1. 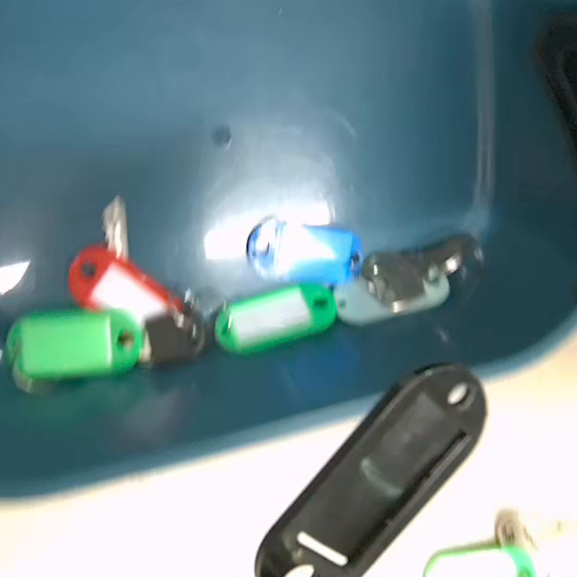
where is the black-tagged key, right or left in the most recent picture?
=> Right
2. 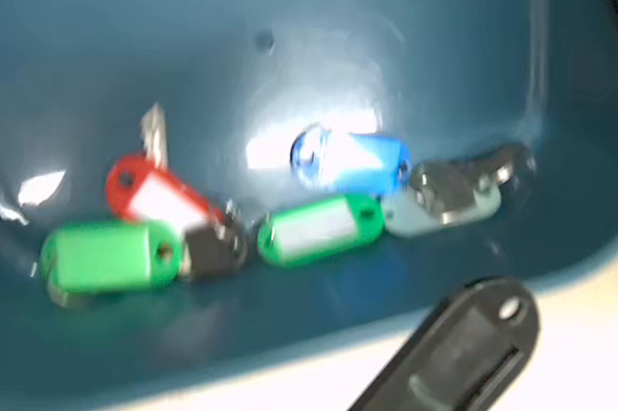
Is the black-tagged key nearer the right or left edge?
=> Right
